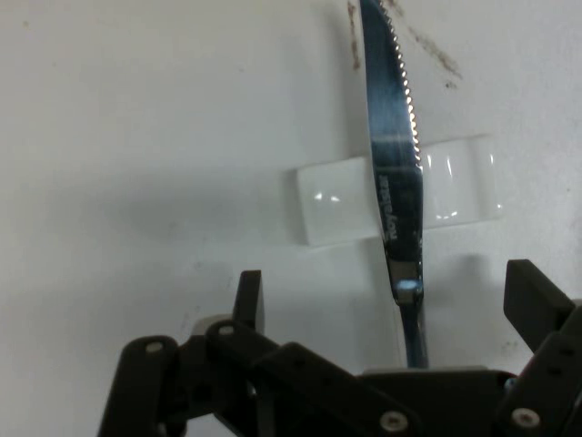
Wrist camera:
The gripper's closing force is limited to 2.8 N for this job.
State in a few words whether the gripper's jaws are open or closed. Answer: open
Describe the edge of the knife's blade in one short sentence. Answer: The blade has a serrated edge along one side.
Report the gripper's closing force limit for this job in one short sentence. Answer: The closing force is limited to 2.8 N.
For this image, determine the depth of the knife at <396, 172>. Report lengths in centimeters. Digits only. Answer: 20.3
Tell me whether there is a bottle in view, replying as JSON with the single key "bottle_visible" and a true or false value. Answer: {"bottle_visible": false}
